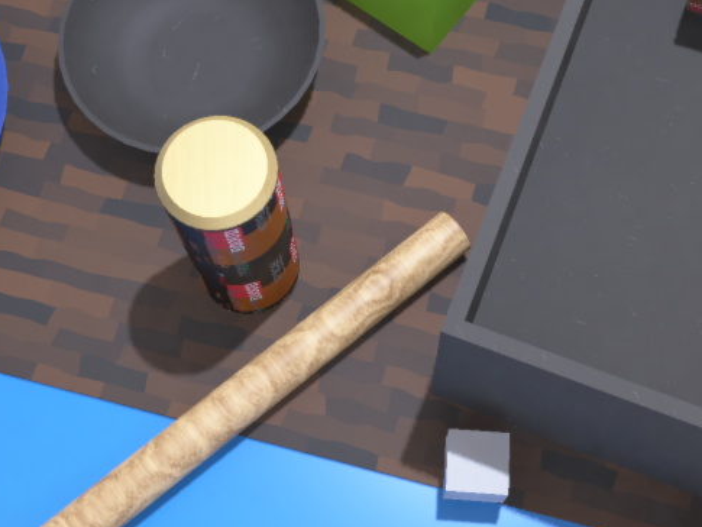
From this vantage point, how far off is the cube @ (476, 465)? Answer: 535 mm
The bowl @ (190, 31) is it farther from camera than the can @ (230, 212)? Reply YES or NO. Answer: YES
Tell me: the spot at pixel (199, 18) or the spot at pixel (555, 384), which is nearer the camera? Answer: the spot at pixel (555, 384)
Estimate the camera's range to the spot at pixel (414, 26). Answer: 626 mm
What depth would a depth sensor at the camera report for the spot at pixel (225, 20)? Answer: 647 mm
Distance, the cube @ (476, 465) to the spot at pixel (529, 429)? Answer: 43 mm
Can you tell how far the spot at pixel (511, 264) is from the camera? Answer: 595 mm
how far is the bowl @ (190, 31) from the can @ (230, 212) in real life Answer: 215 mm
